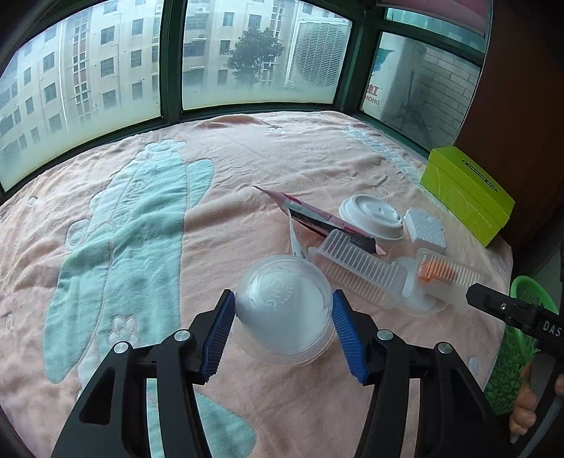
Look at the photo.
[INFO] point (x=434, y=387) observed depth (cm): 5
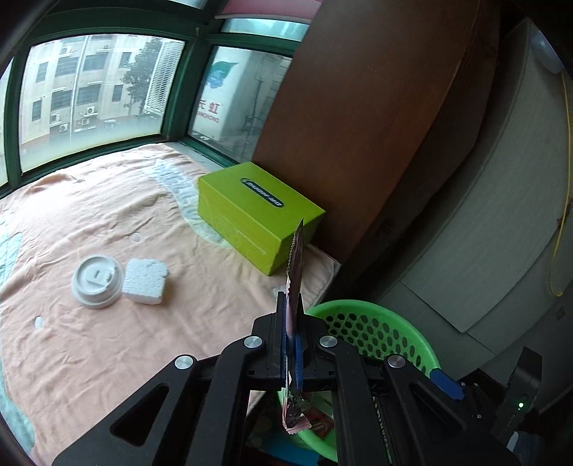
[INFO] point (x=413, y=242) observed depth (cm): 65
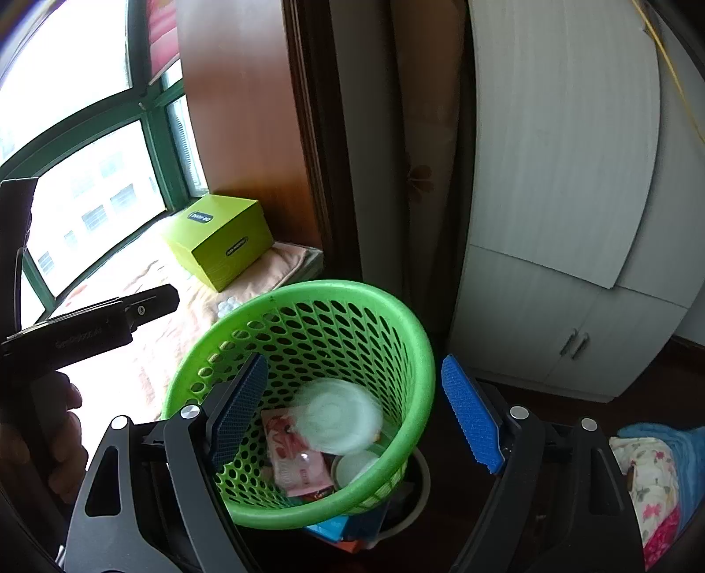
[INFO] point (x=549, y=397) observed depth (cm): 70
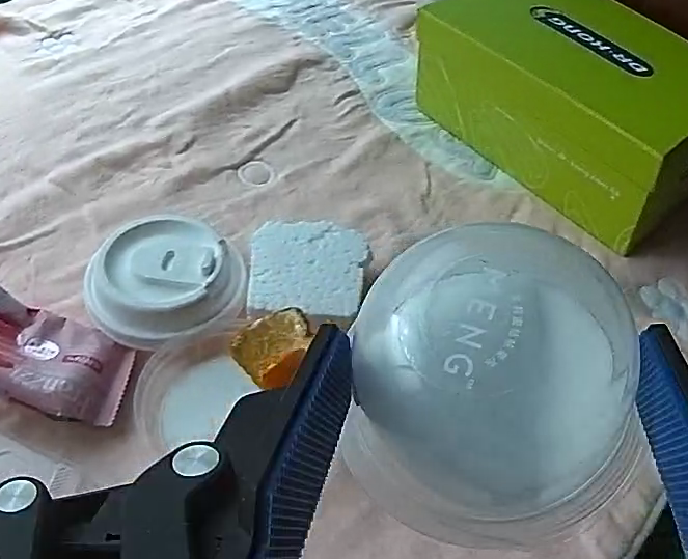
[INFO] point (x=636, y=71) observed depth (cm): 36
